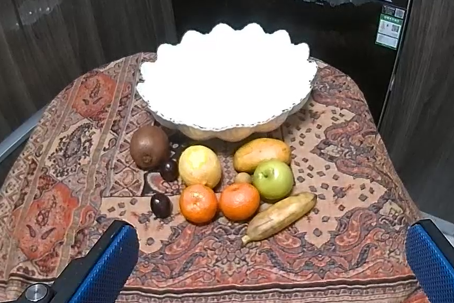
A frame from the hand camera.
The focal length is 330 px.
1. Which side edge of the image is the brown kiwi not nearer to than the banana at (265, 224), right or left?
right
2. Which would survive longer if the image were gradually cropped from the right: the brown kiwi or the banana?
the brown kiwi
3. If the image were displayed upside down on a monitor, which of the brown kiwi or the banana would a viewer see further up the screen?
the banana
